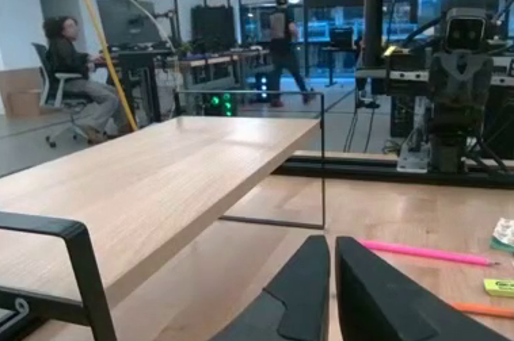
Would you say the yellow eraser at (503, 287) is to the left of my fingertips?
no
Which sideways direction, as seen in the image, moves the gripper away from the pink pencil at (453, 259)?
left
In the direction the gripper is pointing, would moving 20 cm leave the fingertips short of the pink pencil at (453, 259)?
yes
